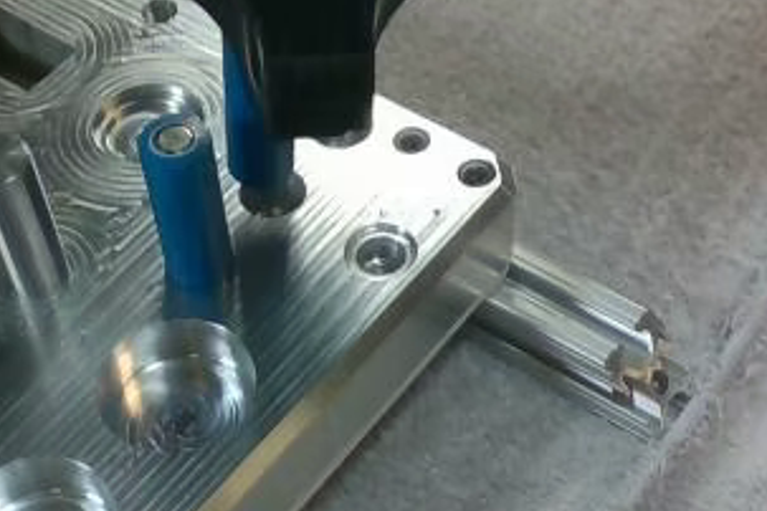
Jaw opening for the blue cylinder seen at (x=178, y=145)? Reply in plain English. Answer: 17 mm, roughly.
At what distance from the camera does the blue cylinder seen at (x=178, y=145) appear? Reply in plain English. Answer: 354 mm from the camera.
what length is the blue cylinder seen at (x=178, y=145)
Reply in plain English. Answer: Roughly 46 mm at its longest.
